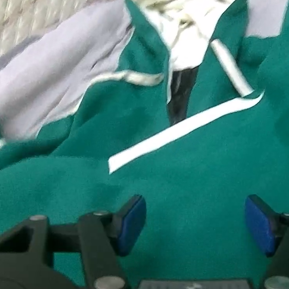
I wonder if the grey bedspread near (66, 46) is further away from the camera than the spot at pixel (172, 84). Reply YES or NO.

YES.

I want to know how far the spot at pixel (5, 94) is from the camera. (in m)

0.483 metres.

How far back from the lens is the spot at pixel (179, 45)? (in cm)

44.5 centimetres.

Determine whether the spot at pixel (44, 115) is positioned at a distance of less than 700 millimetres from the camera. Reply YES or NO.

YES.

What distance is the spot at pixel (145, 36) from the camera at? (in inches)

16.9 inches.

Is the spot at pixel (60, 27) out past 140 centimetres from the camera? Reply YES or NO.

NO.

